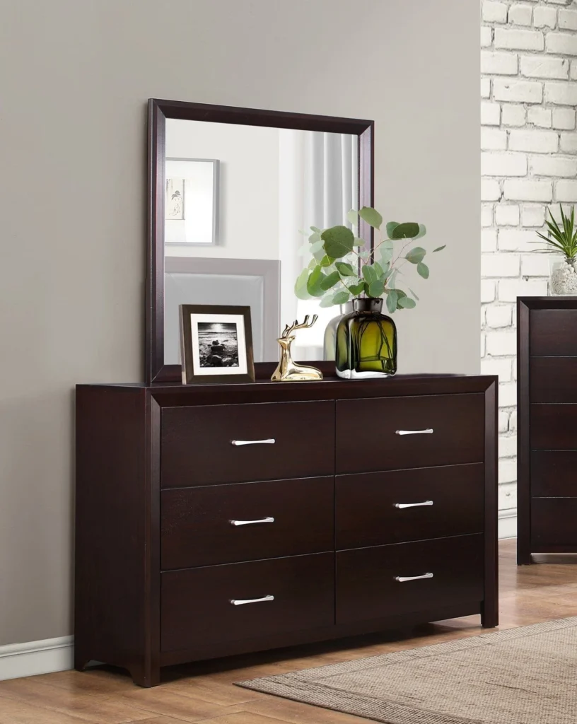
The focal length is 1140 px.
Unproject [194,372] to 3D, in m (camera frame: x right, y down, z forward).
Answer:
(-0.25, 0.03, 2.99)

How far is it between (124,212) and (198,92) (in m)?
0.43

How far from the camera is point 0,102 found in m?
2.88

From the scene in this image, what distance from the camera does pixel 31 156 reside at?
2.94 m

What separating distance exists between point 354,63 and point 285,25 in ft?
0.89

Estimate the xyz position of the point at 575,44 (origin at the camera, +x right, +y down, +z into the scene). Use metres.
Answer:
(1.25, -1.39, 4.98)

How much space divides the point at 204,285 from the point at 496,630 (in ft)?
4.25

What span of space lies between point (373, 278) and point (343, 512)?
2.28 ft

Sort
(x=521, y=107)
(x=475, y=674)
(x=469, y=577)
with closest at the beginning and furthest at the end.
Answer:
1. (x=475, y=674)
2. (x=469, y=577)
3. (x=521, y=107)

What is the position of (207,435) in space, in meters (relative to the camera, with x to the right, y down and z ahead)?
(-0.20, 0.18, 2.81)

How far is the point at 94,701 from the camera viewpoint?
266 cm

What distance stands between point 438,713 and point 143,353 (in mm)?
1263

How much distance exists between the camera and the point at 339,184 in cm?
350

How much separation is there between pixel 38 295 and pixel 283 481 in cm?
80

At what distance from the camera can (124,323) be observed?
3113 mm

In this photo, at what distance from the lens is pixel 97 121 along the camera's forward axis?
3.06m

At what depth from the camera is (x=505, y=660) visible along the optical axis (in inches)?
115

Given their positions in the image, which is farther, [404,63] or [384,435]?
[404,63]

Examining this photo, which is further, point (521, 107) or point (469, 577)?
point (521, 107)

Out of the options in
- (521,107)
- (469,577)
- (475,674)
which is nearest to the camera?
(475,674)

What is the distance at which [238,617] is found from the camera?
2865 millimetres

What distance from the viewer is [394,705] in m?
2.54

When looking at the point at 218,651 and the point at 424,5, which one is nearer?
the point at 218,651
